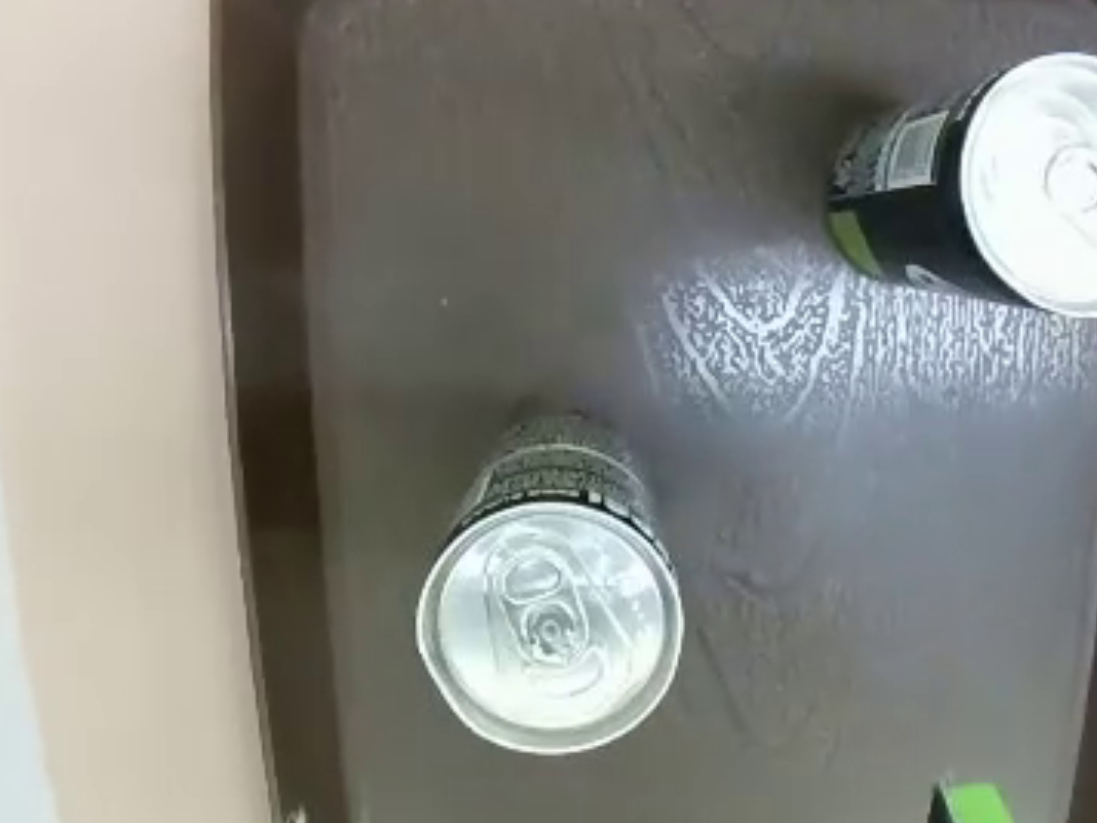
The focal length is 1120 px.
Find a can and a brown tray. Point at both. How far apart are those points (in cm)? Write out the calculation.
Can: at (553, 627), depth ≈ 21.6 cm
Brown tray: at (525, 155), depth ≈ 30.8 cm
Offset across the image ≈ 12.3 cm
Depth offset = 30.8 − 21.6 = 9.2 cm
Distance = √(offset across the image² + depth offset²) = √(12.3² + 9.2²) = 15.4 cm
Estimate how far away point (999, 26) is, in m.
0.297
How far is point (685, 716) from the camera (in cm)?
34.8
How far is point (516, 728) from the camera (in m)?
0.220
